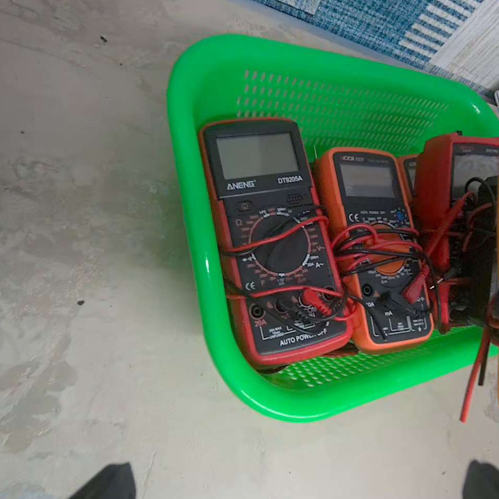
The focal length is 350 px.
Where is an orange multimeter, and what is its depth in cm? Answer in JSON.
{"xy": [374, 245], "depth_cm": 28.5}
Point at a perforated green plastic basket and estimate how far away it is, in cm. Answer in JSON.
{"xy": [356, 103], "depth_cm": 33.8}
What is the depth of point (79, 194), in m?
0.277
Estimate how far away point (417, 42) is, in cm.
51.2
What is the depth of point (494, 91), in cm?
61.4
